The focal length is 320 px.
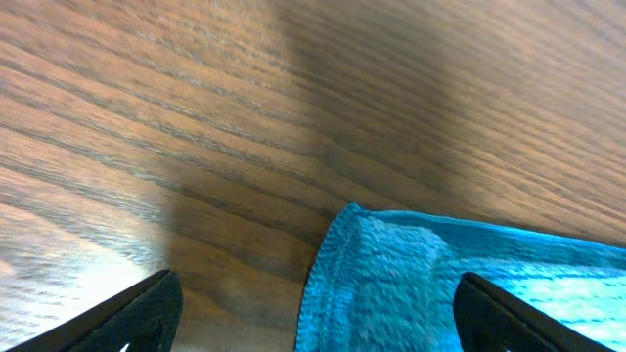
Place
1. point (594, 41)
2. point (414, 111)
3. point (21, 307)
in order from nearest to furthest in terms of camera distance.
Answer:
point (21, 307) → point (414, 111) → point (594, 41)

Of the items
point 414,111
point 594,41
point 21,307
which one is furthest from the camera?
point 594,41

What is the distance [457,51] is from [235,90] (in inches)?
4.39

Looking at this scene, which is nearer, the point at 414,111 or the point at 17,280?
the point at 17,280

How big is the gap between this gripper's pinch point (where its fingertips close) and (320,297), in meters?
0.037

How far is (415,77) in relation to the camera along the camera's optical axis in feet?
0.496

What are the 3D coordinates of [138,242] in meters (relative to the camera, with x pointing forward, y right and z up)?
(0.116, -0.065, -0.025)

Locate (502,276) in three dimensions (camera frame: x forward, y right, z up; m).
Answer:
(0.148, 0.088, -0.047)

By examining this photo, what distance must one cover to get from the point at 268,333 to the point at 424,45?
0.148 metres

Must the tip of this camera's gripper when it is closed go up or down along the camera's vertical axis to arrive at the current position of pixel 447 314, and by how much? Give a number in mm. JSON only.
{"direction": "down", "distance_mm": 25}

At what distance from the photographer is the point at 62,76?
0.377ft

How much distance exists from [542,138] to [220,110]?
164 millimetres

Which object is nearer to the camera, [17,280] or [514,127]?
[17,280]

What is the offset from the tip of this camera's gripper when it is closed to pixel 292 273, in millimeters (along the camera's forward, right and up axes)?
(34, -8, -6)

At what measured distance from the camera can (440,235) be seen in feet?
0.474

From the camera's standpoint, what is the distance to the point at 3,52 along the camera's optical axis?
0.365 ft

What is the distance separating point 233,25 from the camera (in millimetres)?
132

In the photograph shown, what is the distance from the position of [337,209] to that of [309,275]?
0.030 metres

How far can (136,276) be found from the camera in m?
0.115

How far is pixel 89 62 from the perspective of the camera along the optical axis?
0.118 meters

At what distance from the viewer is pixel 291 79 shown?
0.447 feet

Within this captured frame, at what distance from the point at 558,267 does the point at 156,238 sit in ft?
0.605

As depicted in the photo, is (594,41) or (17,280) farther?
(594,41)

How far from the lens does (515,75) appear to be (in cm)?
16.7

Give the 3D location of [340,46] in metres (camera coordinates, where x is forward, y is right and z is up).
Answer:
(0.143, 0.011, 0.059)

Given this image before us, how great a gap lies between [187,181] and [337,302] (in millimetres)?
77

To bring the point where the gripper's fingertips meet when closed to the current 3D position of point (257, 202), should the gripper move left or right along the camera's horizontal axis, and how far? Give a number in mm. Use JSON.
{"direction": "left", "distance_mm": 22}
